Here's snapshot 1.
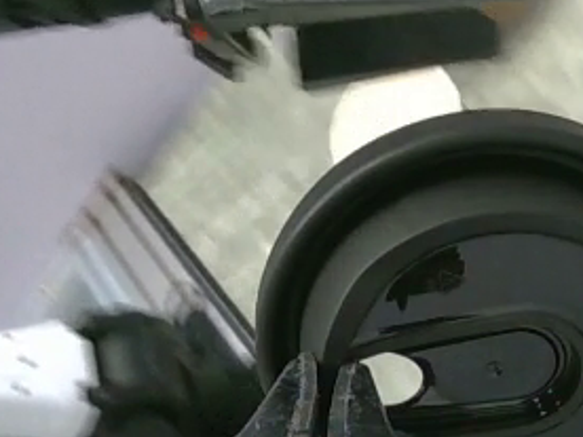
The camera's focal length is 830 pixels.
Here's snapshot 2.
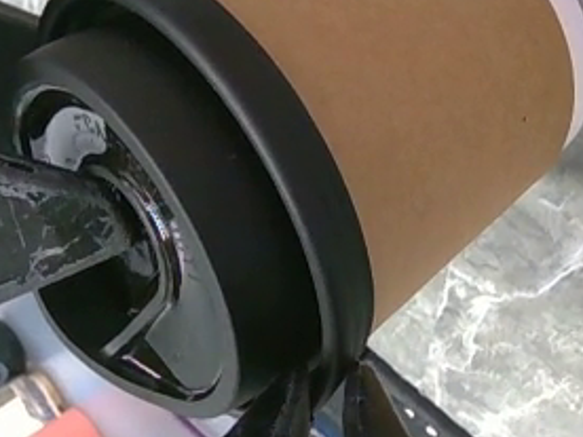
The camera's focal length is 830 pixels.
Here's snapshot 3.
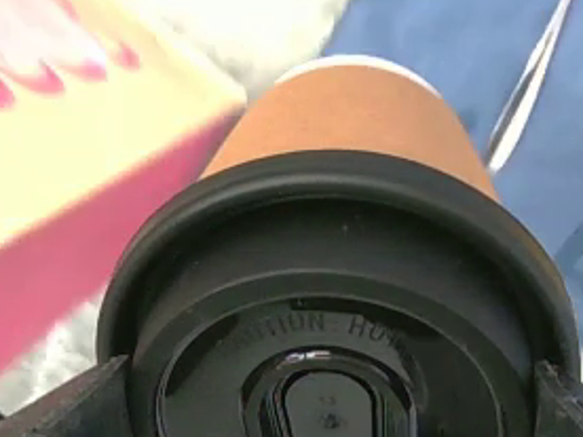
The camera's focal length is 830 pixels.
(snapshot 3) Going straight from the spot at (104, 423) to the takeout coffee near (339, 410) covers 3.8cm.
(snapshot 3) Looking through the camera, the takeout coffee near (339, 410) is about 13.9cm away.
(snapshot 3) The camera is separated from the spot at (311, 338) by 13.2cm.
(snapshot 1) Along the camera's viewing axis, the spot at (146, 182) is 80.8cm out.
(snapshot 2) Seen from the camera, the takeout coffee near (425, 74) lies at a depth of 14.3cm.
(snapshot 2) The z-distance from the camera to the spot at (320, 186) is 12.3cm.
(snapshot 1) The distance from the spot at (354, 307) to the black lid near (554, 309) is 3.6cm.
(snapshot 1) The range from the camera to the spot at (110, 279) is 79.1cm.
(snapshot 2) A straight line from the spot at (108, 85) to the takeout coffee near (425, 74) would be 5.2cm long.
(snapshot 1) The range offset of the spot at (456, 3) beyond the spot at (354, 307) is 8.1cm.
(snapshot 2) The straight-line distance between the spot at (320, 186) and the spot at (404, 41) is 3.6cm.
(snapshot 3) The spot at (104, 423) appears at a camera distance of 13.0cm.
